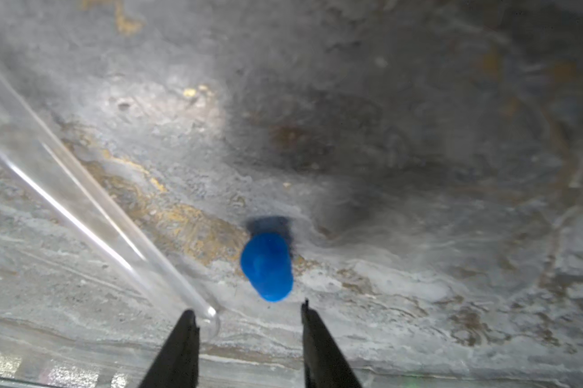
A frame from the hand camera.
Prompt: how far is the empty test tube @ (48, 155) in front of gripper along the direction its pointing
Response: 22 millimeters.

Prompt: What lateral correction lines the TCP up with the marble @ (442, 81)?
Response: Right 42 millimeters.

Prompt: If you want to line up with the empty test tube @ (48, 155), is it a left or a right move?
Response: Left.

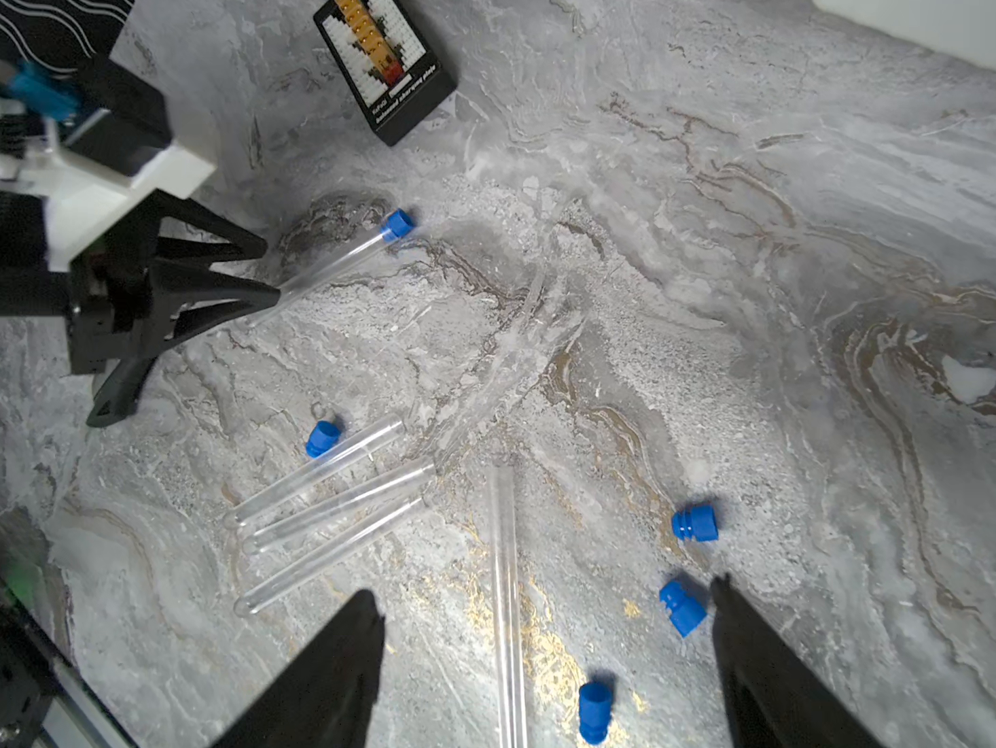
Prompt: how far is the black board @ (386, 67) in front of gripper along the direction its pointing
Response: 322 millimeters.

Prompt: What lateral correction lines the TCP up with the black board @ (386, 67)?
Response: Left 124 millimeters.

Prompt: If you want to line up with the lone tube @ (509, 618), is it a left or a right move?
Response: Left.

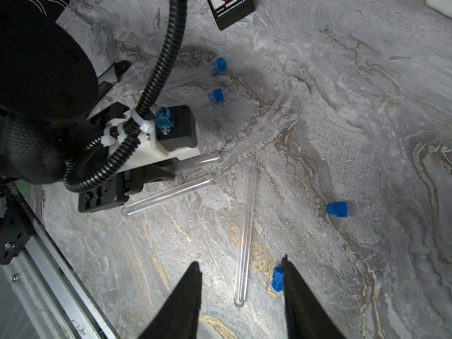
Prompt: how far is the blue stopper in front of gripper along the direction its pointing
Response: 75 millimeters.

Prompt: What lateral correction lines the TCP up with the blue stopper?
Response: Right 36 millimeters.

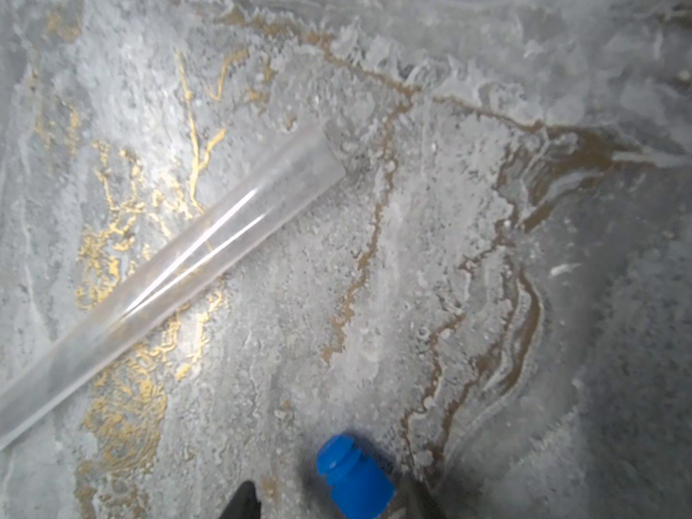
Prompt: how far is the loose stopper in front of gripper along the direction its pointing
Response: 6 millimeters.

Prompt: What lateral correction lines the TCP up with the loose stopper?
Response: Right 5 millimeters.

